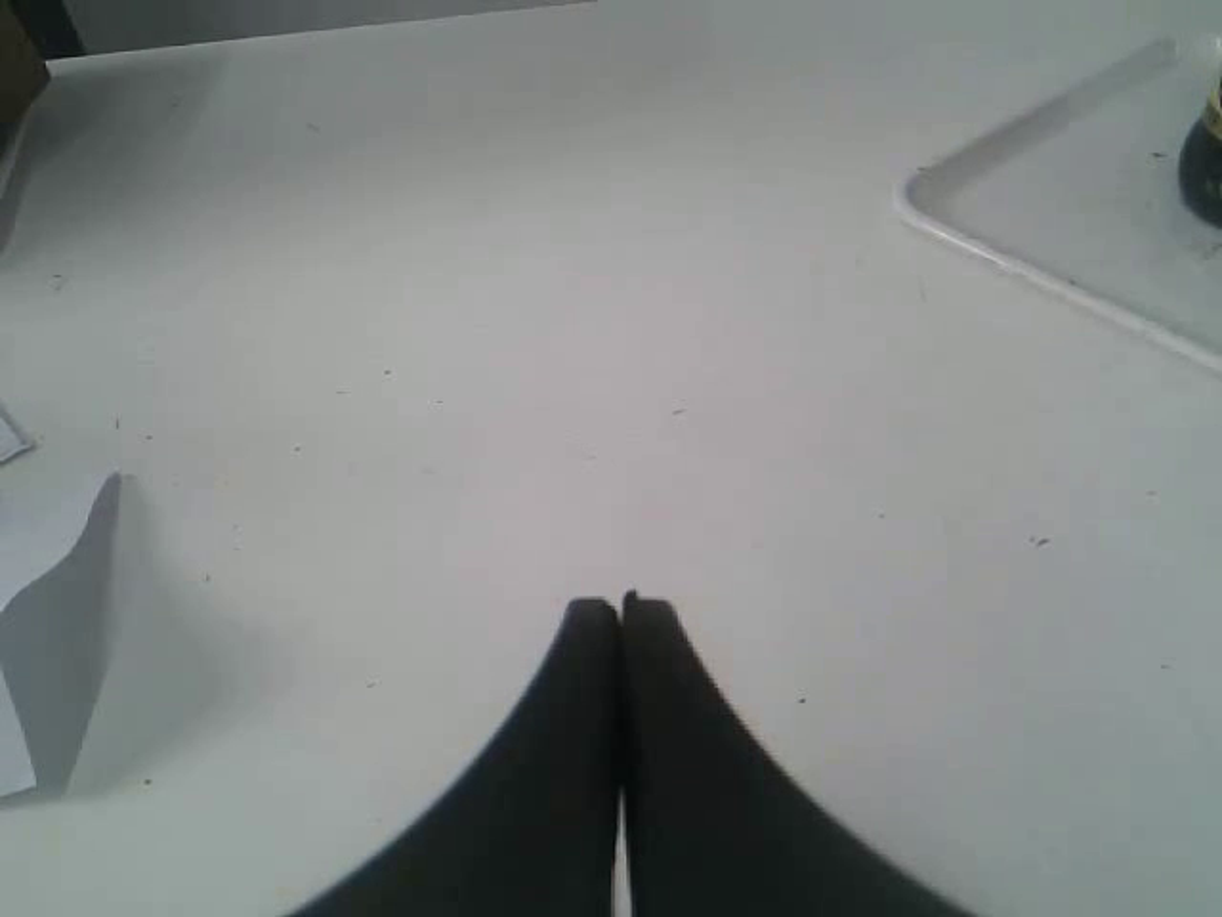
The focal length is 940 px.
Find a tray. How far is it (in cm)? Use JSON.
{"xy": [1062, 195], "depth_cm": 42.8}
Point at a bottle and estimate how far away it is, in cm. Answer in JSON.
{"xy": [1203, 148], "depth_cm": 39.0}
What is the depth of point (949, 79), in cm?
52.5
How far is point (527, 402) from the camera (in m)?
0.352
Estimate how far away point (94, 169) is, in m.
0.524
